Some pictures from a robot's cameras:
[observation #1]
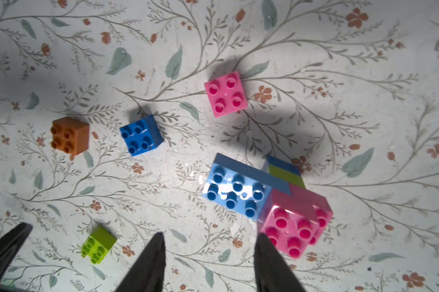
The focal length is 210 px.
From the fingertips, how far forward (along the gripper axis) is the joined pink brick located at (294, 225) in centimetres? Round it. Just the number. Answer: 4
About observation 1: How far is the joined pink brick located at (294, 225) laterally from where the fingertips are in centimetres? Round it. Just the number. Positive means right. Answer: 5
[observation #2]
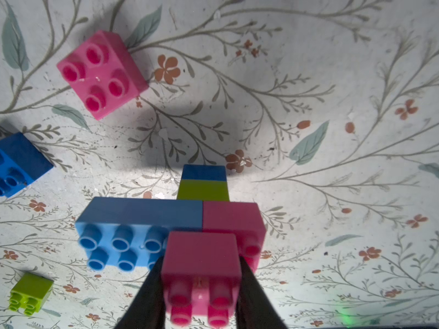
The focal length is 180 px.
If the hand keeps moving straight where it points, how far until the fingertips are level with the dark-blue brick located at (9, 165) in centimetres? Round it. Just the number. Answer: 5
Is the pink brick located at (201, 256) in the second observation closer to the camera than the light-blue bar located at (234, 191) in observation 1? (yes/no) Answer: yes
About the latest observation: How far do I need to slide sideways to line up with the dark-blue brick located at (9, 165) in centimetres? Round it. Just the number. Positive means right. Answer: -13
